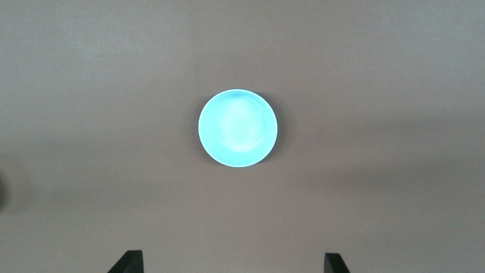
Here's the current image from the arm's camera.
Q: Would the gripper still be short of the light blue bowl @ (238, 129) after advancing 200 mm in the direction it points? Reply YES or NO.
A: YES
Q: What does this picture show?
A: A round, light blue, bowl-like object sits on a plain greyish-brown surface, with two dark gripper tips at the bottom edge.
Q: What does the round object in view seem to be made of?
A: It looks like smooth plastic.
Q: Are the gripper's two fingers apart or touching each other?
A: They are apart.
